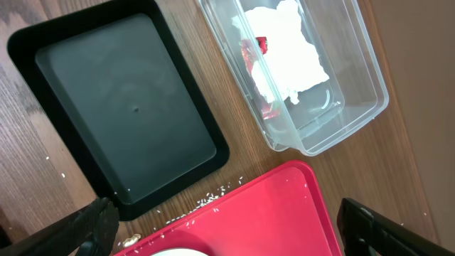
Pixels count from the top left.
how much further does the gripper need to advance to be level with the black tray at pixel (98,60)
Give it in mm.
267 mm
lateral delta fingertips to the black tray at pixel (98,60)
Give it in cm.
18.5 cm to the left
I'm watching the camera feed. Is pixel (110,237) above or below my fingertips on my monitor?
below
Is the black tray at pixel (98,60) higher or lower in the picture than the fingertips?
higher
